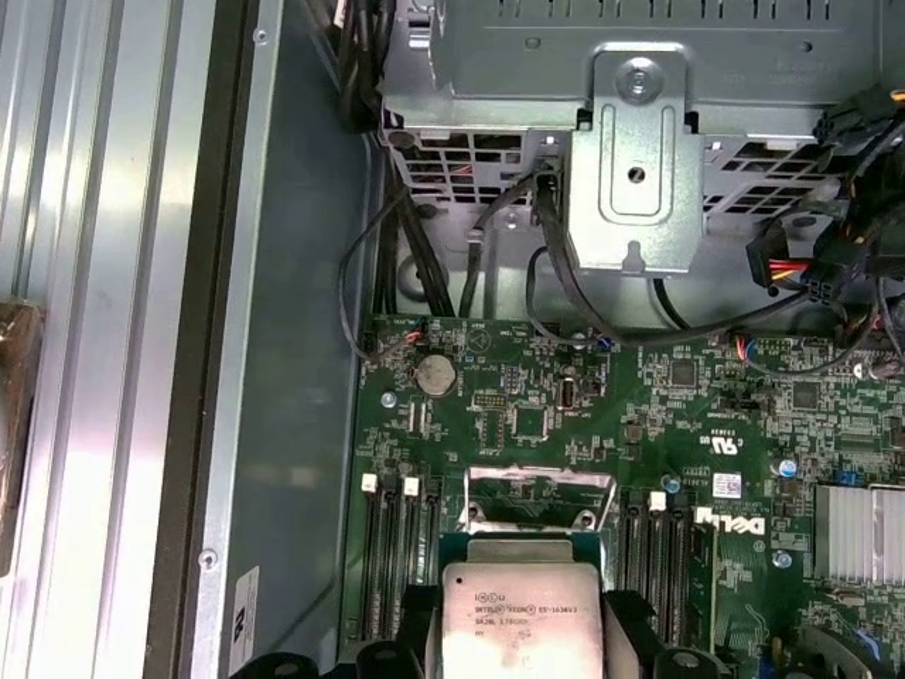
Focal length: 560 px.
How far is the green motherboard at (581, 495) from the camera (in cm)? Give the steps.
True size ≈ 22.8 cm
Edge pixels: (352, 478), (817, 514)
Size in pixels = √((817 − 352)² + (514 − 478)²) = 466 px
Distance = focal length × true size ÷ size in pixels = 560 × 22.8 ÷ 466 = 27.4 cm
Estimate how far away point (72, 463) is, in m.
0.322
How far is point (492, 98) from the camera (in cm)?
21.0
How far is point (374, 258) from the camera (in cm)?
30.7
